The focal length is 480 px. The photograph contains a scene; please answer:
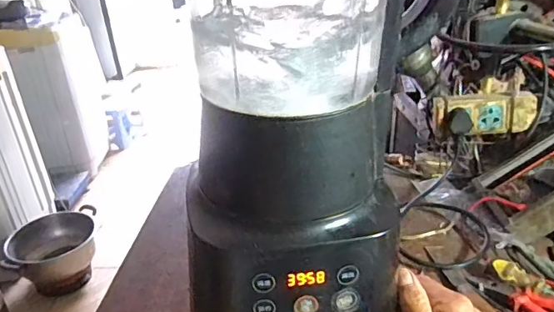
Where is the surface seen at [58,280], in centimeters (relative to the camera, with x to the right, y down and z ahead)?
(-80.2, 45.7, 170.8)

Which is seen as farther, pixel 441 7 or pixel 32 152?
pixel 32 152

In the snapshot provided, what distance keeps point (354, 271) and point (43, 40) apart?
224.2cm

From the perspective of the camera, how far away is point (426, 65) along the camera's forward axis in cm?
73.7

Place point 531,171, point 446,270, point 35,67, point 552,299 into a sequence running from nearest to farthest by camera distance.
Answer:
point 552,299 < point 446,270 < point 531,171 < point 35,67

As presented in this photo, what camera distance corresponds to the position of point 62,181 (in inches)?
94.14

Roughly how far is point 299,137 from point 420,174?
516mm

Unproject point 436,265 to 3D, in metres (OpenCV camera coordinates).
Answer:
(0.196, 0.136, 0.610)

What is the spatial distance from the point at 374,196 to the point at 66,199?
84.02 inches

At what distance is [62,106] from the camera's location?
2.328 metres

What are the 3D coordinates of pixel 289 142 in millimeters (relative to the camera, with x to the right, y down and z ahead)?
(8, -9, 336)

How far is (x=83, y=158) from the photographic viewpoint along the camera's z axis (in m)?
2.486

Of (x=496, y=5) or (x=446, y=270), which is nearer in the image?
(x=446, y=270)

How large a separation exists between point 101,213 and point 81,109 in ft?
1.979

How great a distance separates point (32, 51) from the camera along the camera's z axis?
2180 mm

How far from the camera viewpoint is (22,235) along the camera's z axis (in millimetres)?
1684

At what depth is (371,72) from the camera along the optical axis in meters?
0.358

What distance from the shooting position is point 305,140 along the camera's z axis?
1.094 feet

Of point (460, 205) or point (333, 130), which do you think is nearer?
point (333, 130)

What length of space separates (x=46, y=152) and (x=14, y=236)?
0.794 meters

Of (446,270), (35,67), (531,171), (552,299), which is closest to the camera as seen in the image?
(552,299)

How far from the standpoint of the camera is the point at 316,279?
366mm

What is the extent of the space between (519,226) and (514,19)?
29.0cm
